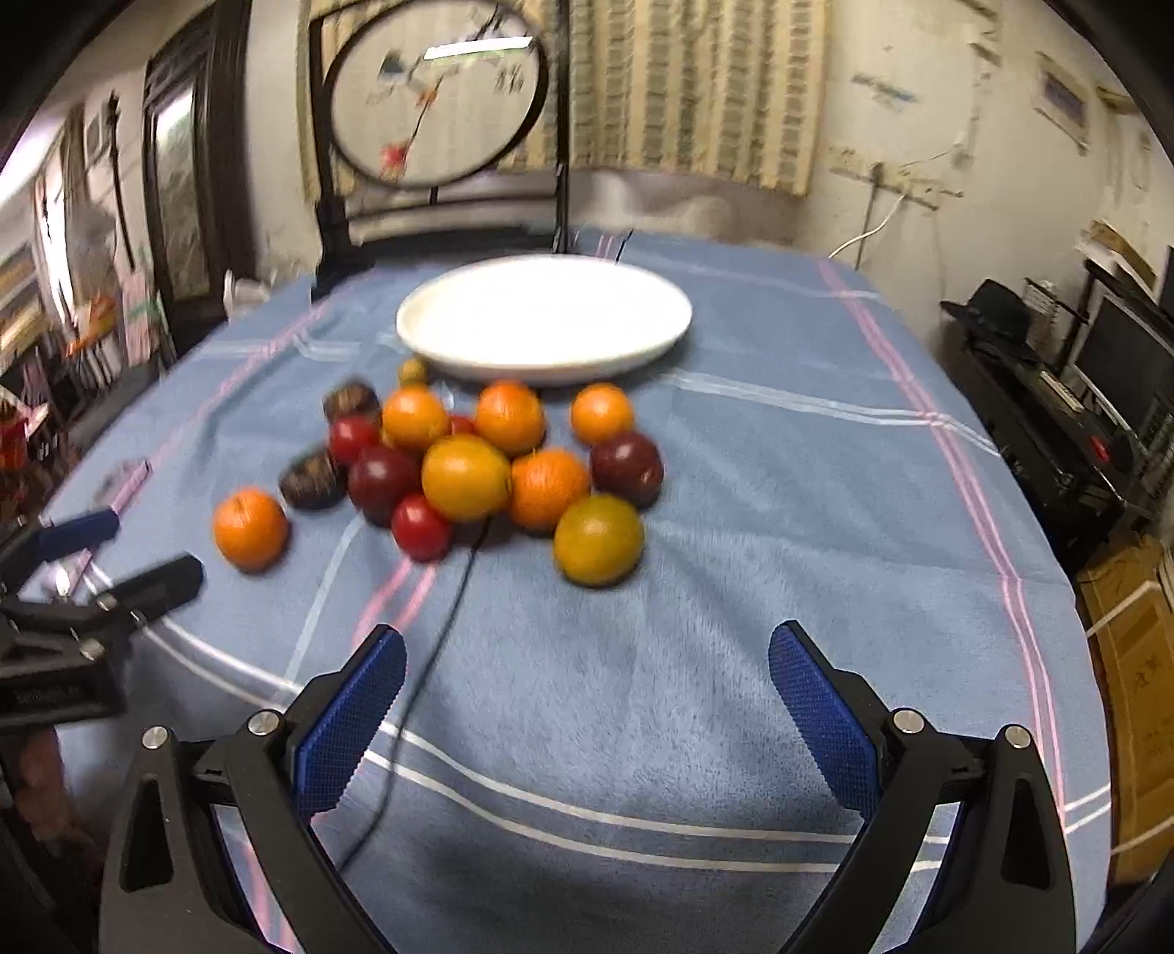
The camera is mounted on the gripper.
[INFO] the empty white plate or the yellow-green citrus nearer camera: the yellow-green citrus
[INFO] grip width for the yellow-green citrus: 39 millimetres
